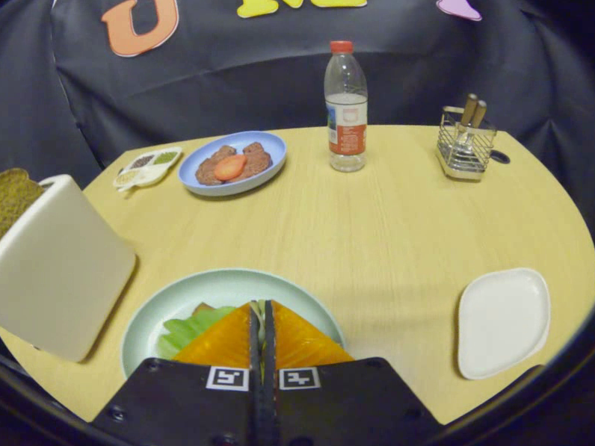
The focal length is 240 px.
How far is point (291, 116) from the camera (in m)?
0.66
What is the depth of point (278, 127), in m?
0.69
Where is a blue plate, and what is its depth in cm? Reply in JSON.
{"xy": [274, 146], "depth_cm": 46.7}
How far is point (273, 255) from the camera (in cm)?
27.1
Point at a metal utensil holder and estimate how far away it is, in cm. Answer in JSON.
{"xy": [463, 154], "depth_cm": 29.6}
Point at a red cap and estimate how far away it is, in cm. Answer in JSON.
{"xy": [340, 47], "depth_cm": 25.4}
